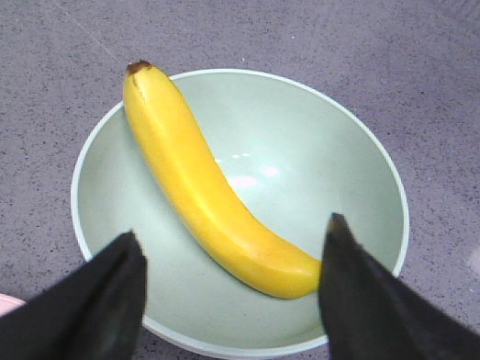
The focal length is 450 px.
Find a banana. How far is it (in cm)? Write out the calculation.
Pixel: (270, 264)
Edges: (124, 87), (296, 297)
Span in pixels = √((296 - 124)² + (297 - 87)²) = 271 px
True span ≈ 16.9 cm
Depth = focal length · true span / span in pixels = 450 · 16.9 / 271 = 28.1 cm
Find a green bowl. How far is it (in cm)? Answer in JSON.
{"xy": [295, 155], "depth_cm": 34.8}
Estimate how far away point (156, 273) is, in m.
0.299
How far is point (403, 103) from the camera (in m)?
0.479
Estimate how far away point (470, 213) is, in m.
0.399
